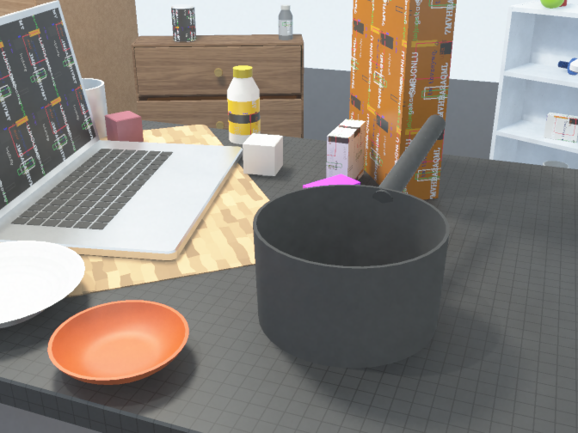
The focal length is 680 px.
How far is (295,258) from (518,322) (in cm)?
23.0

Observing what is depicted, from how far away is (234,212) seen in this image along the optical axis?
84.1 centimetres

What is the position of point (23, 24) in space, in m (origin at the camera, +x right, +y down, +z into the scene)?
(-0.344, -0.249, 0.885)

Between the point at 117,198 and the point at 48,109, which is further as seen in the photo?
the point at 48,109

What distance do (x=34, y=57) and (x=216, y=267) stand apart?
0.41m

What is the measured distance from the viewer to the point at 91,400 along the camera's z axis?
20.76 inches

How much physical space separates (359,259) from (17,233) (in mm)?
381

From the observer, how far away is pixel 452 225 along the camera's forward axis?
2.652 ft

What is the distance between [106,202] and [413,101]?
391 mm

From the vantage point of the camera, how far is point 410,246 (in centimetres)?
66.3

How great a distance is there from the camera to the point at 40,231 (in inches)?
30.22

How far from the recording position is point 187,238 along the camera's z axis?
76.6cm

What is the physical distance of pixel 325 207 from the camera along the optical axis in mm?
680

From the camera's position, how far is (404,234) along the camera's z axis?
0.67 m

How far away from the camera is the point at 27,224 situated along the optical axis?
78.3 centimetres

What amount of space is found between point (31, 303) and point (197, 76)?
1.63 meters

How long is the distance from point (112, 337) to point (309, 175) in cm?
43.5

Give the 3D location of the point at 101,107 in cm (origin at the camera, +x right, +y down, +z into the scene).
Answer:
(-29.9, -17.4, 109.5)

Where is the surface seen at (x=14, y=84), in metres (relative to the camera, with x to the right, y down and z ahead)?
(-0.343, -0.165, 0.852)
